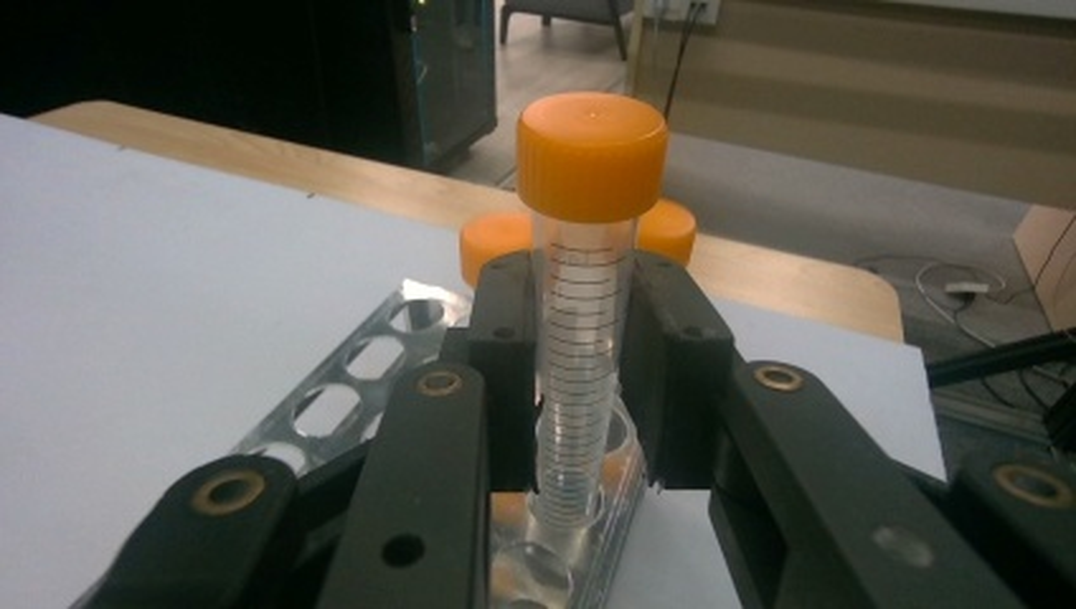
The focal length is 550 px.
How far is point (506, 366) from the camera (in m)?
0.07
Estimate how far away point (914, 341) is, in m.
1.34
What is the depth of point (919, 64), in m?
1.12
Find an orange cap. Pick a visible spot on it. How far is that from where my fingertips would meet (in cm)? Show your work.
Where the fingertips would meet: pixel (581, 336), depth ≈ 11.2 cm
Orange cap: pixel (592, 135), depth ≈ 6.4 cm
Ahead = object depth - fingertip depth = 6.4 - 11.2 = -4.8 cm
Right of the fingertips ≈ -0.2 cm
Down from the fingertips ≈ -2.6 cm
Distance = √(ahead² + right² + down²) = √((-4.8)² + (-0.2)² + (-2.6)²) = 5.5 cm
